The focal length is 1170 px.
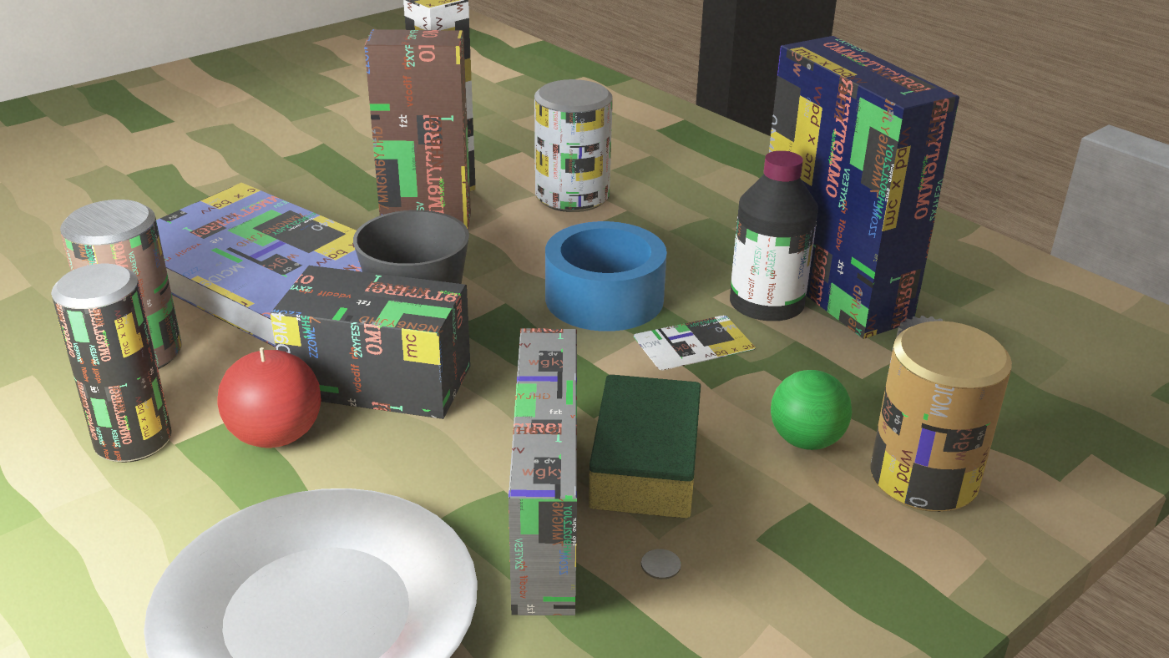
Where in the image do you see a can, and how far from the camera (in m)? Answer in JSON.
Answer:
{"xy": [573, 144], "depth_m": 1.097}

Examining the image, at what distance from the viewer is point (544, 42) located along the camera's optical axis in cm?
154.1

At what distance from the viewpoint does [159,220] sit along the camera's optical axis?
1055 millimetres

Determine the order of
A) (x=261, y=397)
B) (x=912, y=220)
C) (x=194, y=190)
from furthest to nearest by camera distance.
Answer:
(x=194, y=190), (x=912, y=220), (x=261, y=397)

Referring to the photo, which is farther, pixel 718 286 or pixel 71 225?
pixel 718 286

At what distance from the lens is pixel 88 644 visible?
0.681m

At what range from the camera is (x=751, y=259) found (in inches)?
37.75

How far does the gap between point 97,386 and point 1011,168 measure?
2.781 m

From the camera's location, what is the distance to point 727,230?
3.660 feet

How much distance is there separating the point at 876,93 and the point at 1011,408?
0.849 feet

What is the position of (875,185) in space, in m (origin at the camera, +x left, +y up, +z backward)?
(-0.223, 0.110, -0.899)

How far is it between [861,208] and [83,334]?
1.881ft

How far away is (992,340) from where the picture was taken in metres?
0.764

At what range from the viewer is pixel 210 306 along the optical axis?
97.5cm

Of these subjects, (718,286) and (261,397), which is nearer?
(261,397)

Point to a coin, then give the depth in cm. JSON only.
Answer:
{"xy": [660, 564], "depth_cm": 74.0}

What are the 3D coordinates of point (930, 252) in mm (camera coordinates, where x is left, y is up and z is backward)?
(-320, 71, -1085)

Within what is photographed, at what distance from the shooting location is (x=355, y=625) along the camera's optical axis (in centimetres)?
69.1

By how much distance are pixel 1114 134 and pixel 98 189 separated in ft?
6.581
